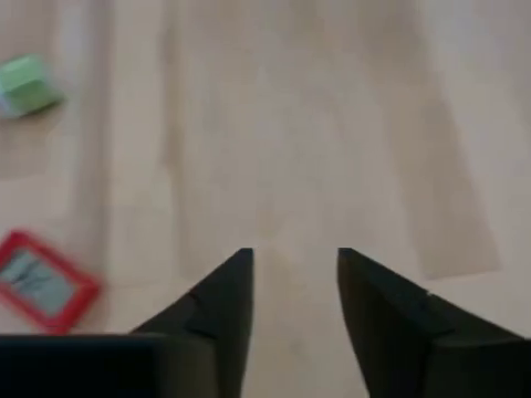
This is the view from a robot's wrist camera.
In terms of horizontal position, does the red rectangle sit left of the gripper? Yes.
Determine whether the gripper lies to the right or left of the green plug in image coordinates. right
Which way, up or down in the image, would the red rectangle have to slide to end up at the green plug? up
